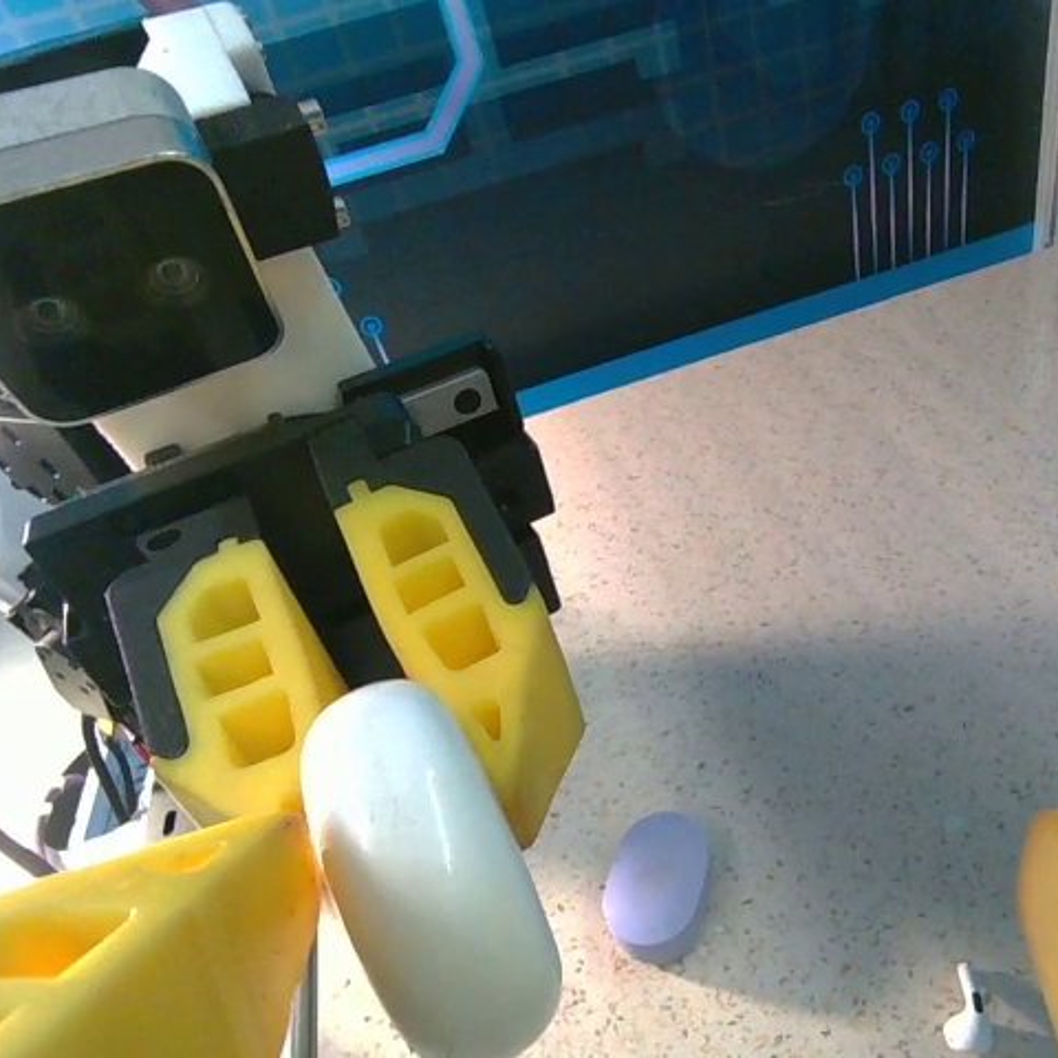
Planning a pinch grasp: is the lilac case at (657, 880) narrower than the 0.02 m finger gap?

No.

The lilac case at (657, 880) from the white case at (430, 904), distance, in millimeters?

277 mm.

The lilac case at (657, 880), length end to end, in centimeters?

6.0 cm.

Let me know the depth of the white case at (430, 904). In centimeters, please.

9.3 cm.

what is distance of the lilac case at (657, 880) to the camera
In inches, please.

13.8 in.

